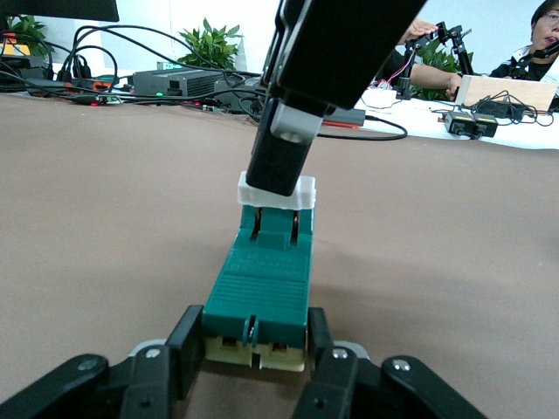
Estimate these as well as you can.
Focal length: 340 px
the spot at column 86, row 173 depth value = 34 cm
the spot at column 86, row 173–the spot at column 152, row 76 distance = 44 cm
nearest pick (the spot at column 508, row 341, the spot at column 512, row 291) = the spot at column 508, row 341
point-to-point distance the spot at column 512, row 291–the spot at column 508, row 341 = 5 cm
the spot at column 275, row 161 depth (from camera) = 16 cm
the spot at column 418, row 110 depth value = 96 cm
